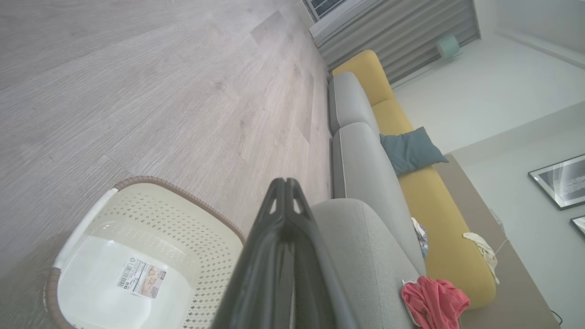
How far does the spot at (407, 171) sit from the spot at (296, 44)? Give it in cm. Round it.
166 cm

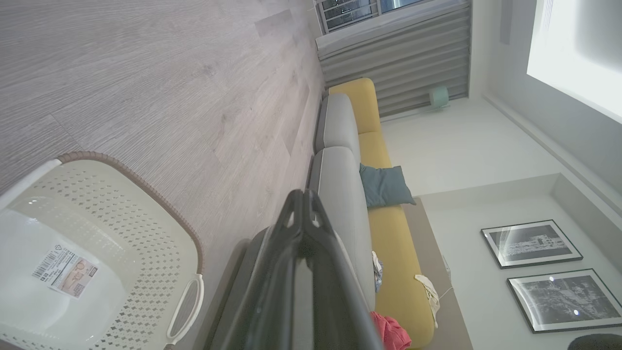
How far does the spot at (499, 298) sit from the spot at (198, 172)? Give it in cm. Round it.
228 cm

